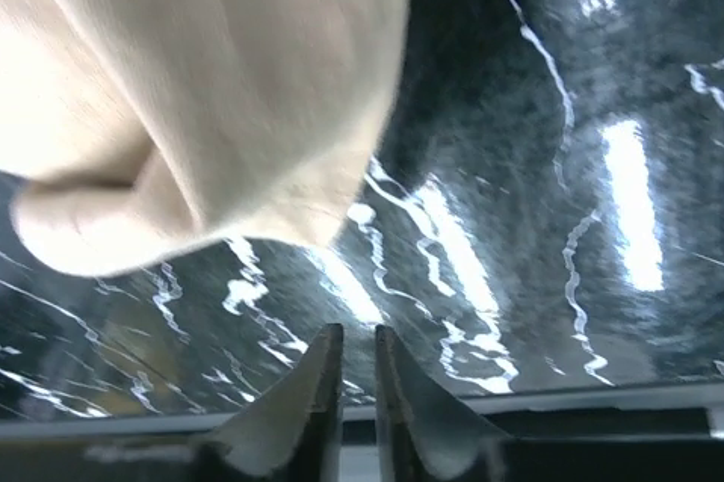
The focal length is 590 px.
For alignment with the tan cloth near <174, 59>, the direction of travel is left.
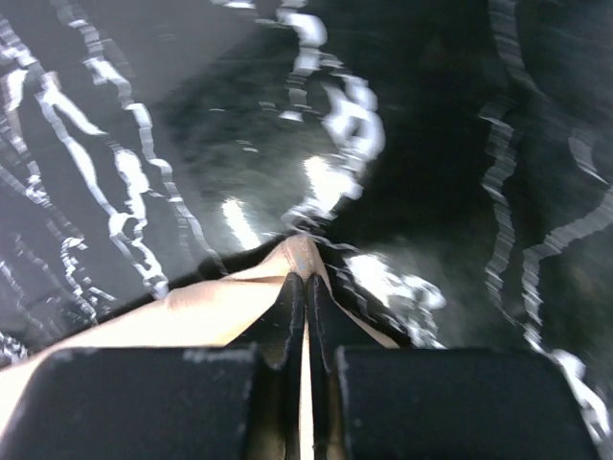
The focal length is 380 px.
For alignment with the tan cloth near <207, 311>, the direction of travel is left.
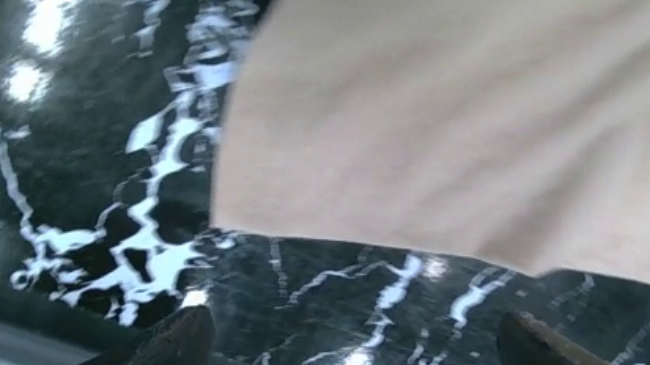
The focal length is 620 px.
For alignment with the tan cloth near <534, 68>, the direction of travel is right.
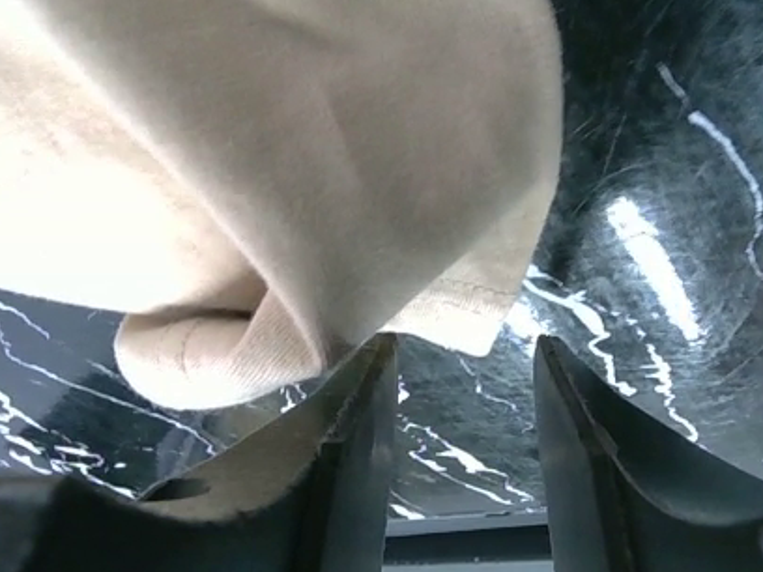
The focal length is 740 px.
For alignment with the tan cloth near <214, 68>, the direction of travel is left.
